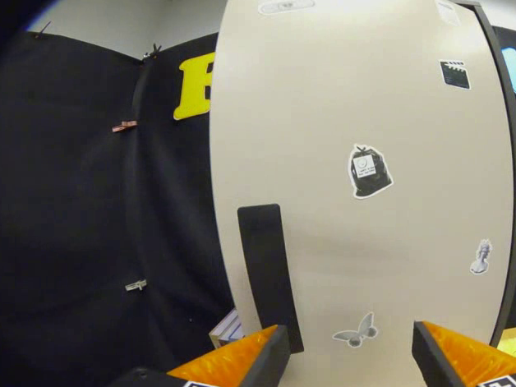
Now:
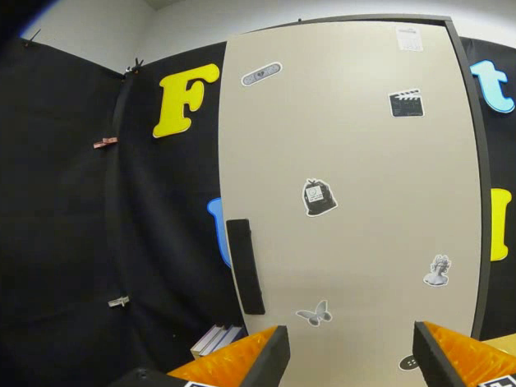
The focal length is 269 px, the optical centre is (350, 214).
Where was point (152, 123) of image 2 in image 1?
[172, 106]
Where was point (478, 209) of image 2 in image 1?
[510, 194]
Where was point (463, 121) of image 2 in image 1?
[499, 101]
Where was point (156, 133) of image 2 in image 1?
[177, 115]
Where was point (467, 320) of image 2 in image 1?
[495, 308]
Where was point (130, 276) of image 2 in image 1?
[147, 259]
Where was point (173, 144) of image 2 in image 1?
[193, 125]
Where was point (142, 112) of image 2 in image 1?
[162, 95]
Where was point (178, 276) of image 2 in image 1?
[198, 259]
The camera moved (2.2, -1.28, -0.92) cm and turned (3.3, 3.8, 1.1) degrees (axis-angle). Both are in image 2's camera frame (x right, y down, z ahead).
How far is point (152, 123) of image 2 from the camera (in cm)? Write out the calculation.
Same point in image 1: (172, 106)
Lens distortion: too large to triangulate
Estimated depth: about 75.9 cm
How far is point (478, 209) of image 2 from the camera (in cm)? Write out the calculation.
Same point in image 1: (510, 194)
Lens distortion: too large to triangulate
Estimated depth: about 33.2 cm
